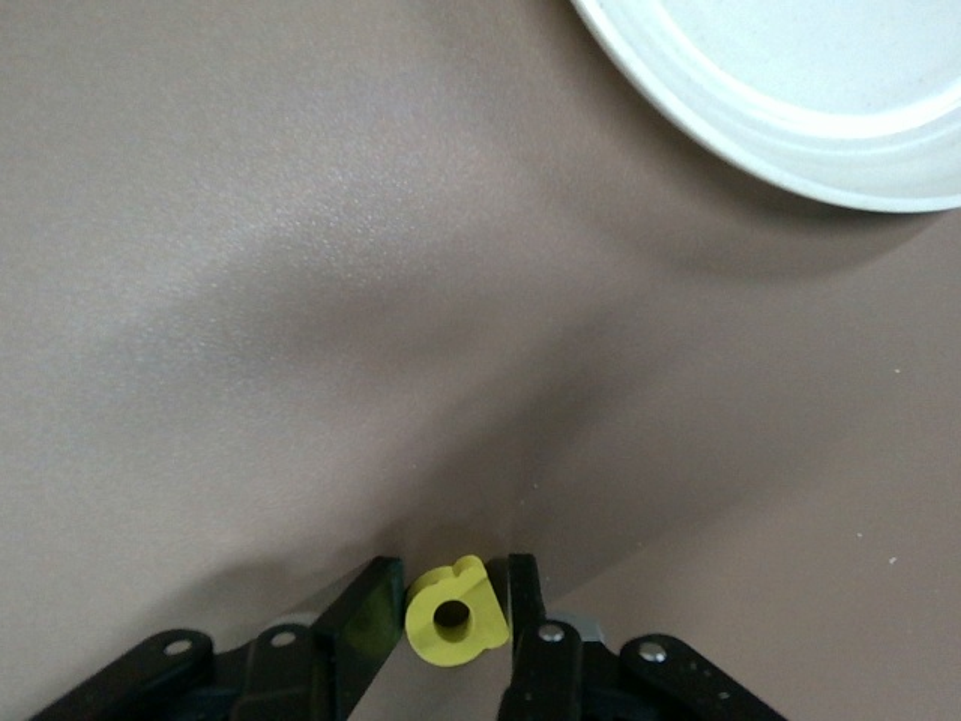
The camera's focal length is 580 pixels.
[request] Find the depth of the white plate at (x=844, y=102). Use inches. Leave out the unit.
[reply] 6.3
